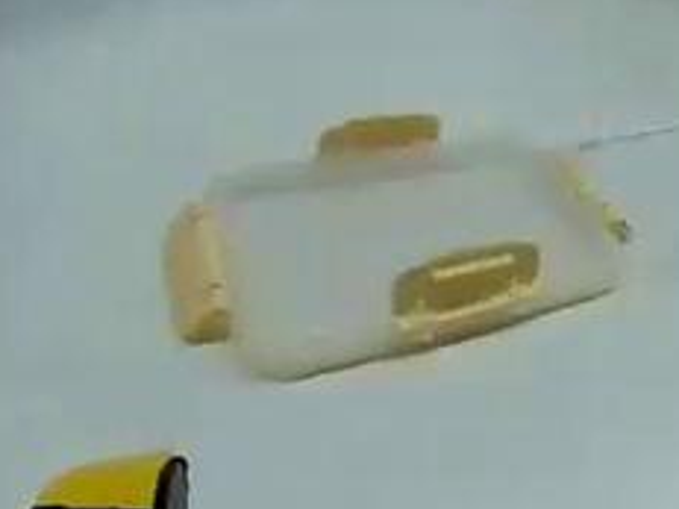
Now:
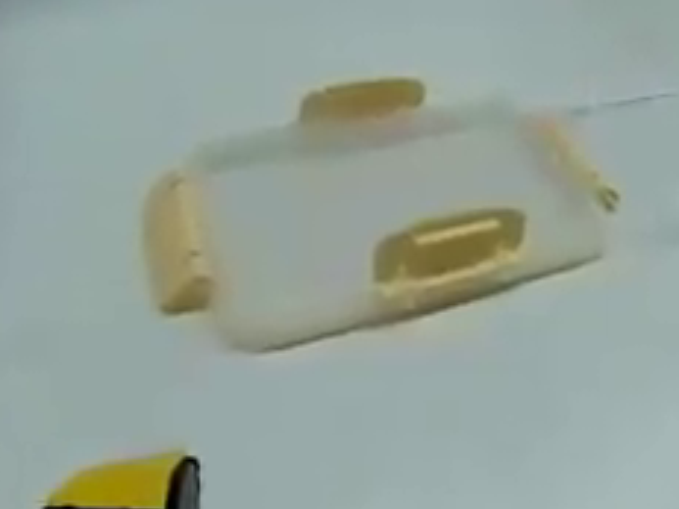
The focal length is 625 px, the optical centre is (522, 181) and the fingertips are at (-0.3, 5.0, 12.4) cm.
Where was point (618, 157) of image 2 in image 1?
[629, 190]
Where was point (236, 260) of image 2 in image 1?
[256, 291]
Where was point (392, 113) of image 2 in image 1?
[408, 146]
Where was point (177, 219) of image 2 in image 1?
[198, 252]
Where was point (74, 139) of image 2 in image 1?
[93, 169]
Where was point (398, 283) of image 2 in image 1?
[415, 316]
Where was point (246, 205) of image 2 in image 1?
[266, 238]
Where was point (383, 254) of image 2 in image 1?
[401, 288]
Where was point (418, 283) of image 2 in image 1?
[435, 317]
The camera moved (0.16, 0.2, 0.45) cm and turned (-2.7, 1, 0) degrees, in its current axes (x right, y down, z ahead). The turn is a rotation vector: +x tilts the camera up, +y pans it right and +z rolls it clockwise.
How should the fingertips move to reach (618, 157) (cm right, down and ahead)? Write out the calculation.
Same point in image 1: (629, 190)
Lens distortion: small
Without the rotation = (629, 190) rotated by (2.7, -1, 0) degrees = (618, 161)
Shift in y = 161 - 157 = 4 px, too small to triangulate
Depth ≈ 33.9 cm
Right of the camera = (x - centre x) * depth / focal length = (618 - 522) * 33.9 / 625 = 5.2 cm
Down from the camera = (y - centre y) * depth / focal length = (157 - 181) * 33.9 / 625 = -1.3 cm
From the fingertips = (right, down, depth) - fingertips = (5.2, -1.3, 33.9) - (-0.3, 5.0, 12.4) = (5.5, -6.3, 21.5) cm
Between the fingers? no
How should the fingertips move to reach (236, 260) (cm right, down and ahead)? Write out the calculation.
Same point in image 1: (256, 291)
Lens distortion: too large to triangulate
Depth ≈ 22.1 cm
Right of the camera ≈ -11.0 cm
Down from the camera ≈ 3.0 cm
From the fingertips = (right, down, depth) - fingertips = (-11.0, 3.0, 22.1) - (-0.3, 5.0, 12.4) = (-10.7, -2.0, 9.7) cm
Between the fingers? no
